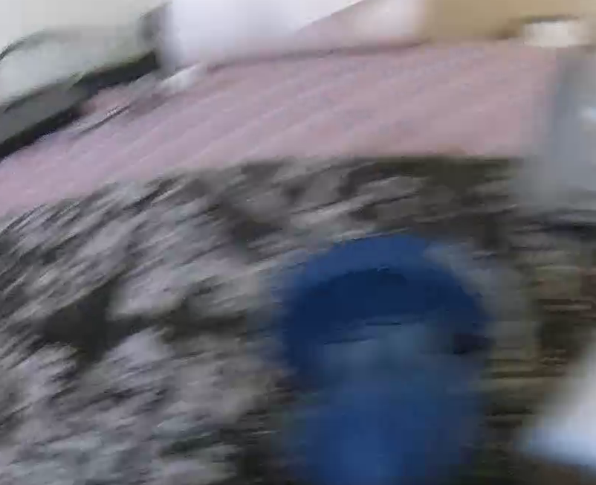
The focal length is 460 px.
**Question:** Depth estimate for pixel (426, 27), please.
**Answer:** I'd estimate 30.1 centimeters.

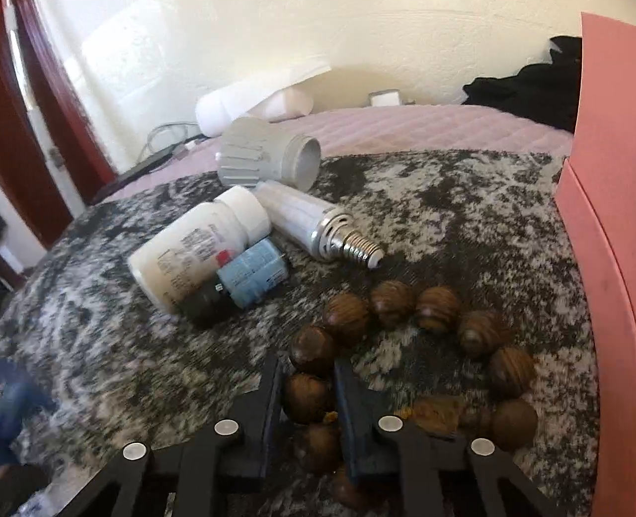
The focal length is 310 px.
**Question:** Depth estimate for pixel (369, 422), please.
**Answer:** I'd estimate 7.6 centimeters.

